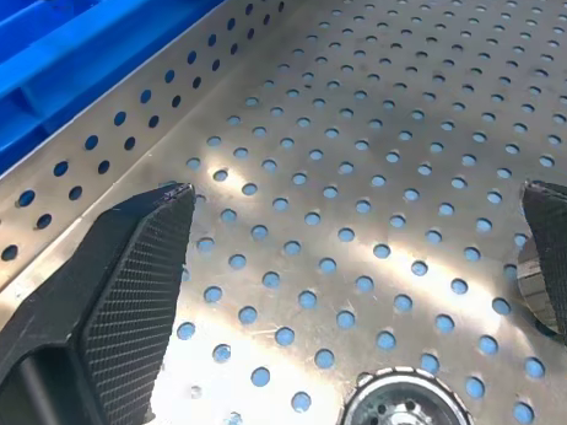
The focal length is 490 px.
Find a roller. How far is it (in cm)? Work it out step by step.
Location: (401, 418)
Opposite edges: (345, 403), (462, 403)
Apparent size = 462 - 345 = 117 px
Physical size ≈ 3.2 cm
Distance = focal length × physical size / apparent size = 490 × 3.2 / 117 = 13.4 cm
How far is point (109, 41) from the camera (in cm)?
20.2
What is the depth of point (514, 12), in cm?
31.2
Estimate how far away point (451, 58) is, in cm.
28.0
